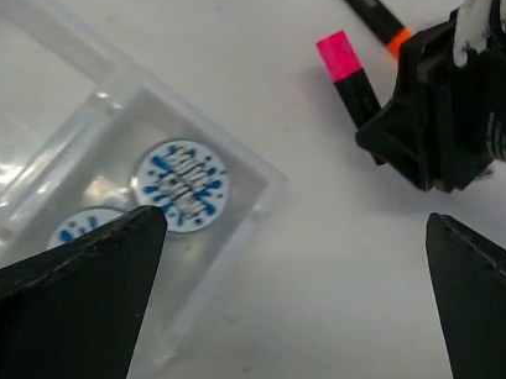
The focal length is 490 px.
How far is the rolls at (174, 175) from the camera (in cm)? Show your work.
Physical size ≈ 5.8 cm
Edge pixels: (148, 152), (218, 215)
Size in pixels = √((218 - 148)² + (215 - 152)²) = 94 px
Depth = focal length × physical size / size in pixels = 490 × 5.8 / 94 = 30.2 cm
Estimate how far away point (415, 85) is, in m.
0.27
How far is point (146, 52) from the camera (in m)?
0.38
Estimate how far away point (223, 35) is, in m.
0.40
